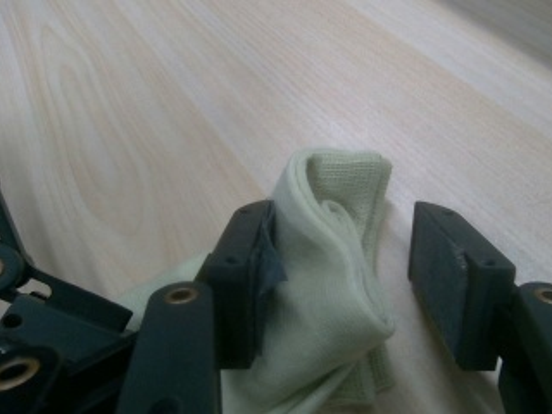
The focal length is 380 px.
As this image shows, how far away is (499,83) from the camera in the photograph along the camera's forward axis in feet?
0.406

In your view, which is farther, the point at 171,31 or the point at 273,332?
the point at 171,31

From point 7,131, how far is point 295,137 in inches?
6.23

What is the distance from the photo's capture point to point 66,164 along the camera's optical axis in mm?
180

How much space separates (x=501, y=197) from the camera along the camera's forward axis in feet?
0.356

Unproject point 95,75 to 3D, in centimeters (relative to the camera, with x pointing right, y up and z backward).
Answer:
(-9.3, 6.8, -20.1)

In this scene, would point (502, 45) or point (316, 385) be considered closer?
point (316, 385)

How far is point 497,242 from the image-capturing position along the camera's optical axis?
0.340ft

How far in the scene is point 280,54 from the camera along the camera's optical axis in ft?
0.540

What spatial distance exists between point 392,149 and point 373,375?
73 mm

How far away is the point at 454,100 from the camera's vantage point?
12.7 cm

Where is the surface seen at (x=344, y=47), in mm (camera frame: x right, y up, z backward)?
(29, 67, -154)

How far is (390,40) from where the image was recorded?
14.7 cm

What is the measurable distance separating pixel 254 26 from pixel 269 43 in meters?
0.016

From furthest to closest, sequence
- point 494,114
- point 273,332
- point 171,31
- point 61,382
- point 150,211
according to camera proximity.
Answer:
point 171,31, point 150,211, point 494,114, point 273,332, point 61,382

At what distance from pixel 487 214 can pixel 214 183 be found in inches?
3.78

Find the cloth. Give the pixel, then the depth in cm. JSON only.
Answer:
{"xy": [332, 285], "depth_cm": 7.6}

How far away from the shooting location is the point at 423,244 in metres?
0.085
